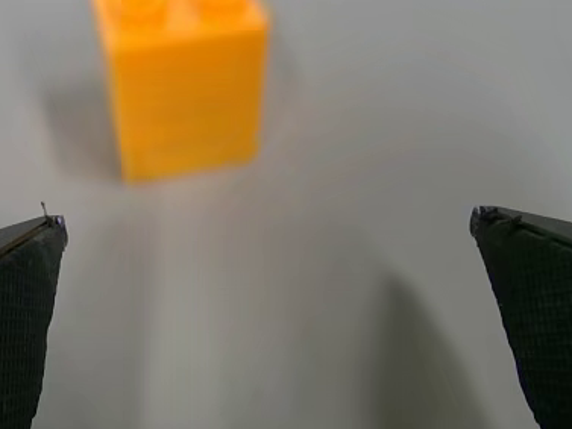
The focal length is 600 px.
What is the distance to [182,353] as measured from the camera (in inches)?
4.26

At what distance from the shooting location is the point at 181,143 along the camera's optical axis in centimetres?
12.9

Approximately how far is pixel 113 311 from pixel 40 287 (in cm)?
2.9

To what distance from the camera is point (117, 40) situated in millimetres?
108

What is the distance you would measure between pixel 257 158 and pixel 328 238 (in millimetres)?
29

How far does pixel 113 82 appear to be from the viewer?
11.3 centimetres

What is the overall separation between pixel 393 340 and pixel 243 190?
0.047 metres

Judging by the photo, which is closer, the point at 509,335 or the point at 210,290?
the point at 509,335

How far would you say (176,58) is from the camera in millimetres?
112

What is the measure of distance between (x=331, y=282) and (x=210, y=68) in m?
0.049

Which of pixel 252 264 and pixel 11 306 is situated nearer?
pixel 11 306

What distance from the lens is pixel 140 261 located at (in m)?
0.121

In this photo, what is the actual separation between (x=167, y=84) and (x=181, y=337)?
4.9cm

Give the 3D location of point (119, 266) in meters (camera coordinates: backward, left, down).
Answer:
(-0.120, 0.034, 0.011)

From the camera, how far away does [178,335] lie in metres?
0.111

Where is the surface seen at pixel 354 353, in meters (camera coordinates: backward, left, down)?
(-0.112, -0.012, 0.026)

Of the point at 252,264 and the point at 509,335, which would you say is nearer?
the point at 509,335

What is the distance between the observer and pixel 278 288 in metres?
0.120

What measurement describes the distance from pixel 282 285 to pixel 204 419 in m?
0.031

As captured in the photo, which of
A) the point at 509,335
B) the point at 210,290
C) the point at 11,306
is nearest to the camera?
the point at 11,306

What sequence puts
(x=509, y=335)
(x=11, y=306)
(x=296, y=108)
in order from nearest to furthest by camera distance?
(x=11, y=306) < (x=509, y=335) < (x=296, y=108)

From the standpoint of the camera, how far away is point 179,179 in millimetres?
137

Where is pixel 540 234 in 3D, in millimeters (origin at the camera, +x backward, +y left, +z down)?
(-88, -35, 3)
